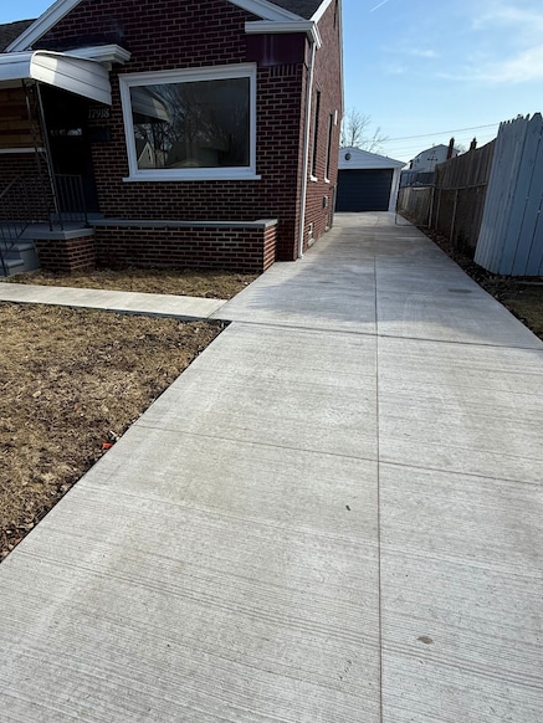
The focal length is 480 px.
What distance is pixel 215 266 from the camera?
8.34m

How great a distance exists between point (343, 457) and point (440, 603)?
1095 mm

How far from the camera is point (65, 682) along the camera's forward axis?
150 centimetres

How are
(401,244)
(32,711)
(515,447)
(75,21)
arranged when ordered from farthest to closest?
(401,244) → (75,21) → (515,447) → (32,711)

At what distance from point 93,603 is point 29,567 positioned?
404 mm

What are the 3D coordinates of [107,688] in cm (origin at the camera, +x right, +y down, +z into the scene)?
(-55, 110, 149)

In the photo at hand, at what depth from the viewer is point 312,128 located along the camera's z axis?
10793mm

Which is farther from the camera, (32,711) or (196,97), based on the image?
(196,97)

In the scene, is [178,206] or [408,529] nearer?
[408,529]

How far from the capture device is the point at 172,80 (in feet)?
28.9

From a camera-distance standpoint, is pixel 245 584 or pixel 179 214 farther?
pixel 179 214

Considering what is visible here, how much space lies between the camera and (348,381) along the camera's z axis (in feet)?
13.0

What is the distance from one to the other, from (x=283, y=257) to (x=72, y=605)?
27.0 feet

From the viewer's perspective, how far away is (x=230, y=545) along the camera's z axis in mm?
2154

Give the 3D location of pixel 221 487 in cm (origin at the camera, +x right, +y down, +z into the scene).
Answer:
(-28, 70, 258)

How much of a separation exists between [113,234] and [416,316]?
18.5 feet

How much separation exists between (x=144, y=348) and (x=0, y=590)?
2.95m

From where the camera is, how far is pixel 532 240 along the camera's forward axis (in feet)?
25.9

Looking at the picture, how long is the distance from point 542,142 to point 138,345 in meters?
6.64

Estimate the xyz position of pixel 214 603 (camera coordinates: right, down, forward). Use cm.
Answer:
(-23, 97, 184)

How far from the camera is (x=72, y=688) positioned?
58.3 inches

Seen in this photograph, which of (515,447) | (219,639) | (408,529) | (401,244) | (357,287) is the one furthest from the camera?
(401,244)

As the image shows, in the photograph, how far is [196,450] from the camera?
2923 millimetres
